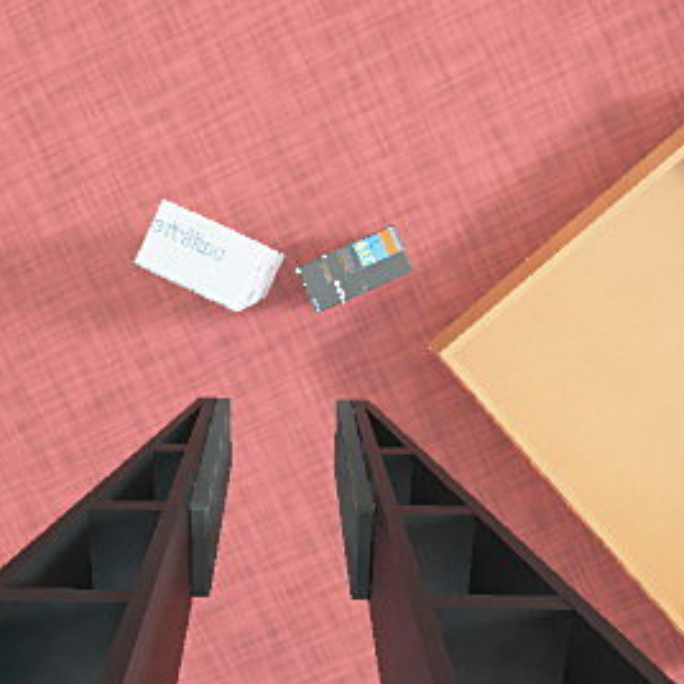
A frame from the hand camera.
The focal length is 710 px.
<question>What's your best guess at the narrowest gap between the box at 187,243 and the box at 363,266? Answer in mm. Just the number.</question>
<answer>10</answer>
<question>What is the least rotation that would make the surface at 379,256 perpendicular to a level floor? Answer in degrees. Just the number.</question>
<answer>90</answer>
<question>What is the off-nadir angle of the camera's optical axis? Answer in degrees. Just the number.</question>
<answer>6</answer>
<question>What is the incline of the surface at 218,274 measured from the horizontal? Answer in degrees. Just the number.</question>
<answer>0</answer>
